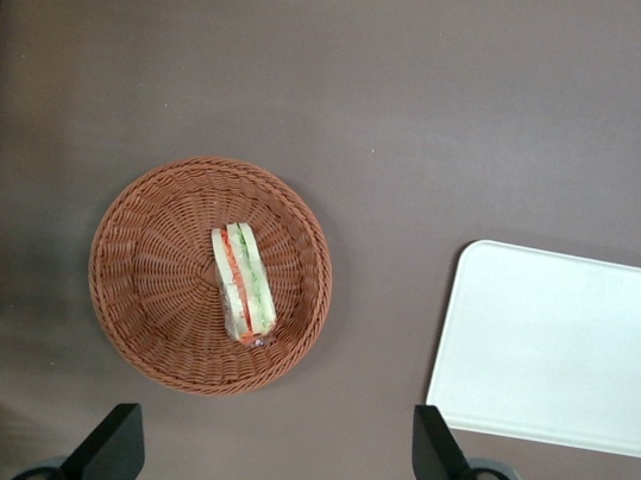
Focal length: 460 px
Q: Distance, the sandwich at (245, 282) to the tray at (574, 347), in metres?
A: 0.458m.
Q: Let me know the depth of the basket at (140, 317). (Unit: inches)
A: 23.5in.
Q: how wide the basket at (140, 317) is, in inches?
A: 11.4in.
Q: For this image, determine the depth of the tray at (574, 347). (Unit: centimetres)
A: 62.9cm.
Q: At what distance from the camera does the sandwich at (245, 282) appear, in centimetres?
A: 51.6cm.
